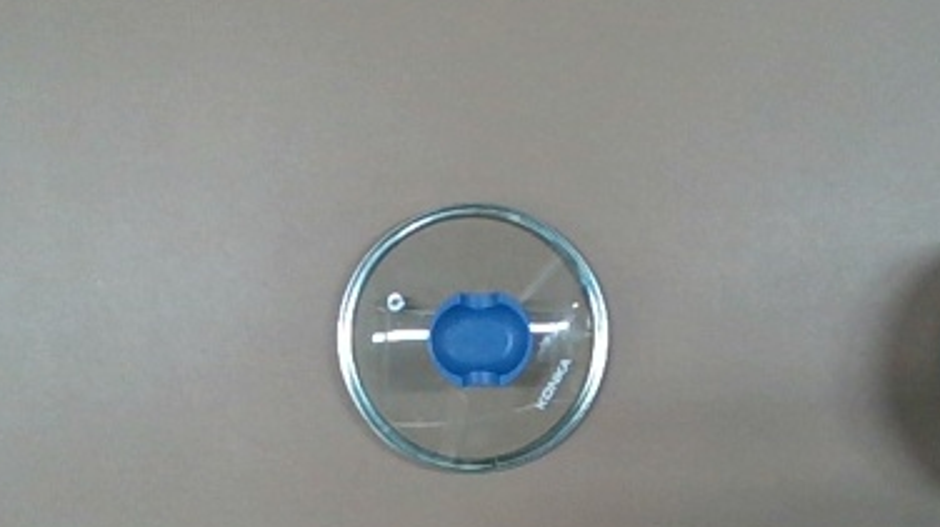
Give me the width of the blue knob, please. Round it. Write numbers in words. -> two inches
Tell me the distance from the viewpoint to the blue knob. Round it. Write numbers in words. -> twenty-three inches
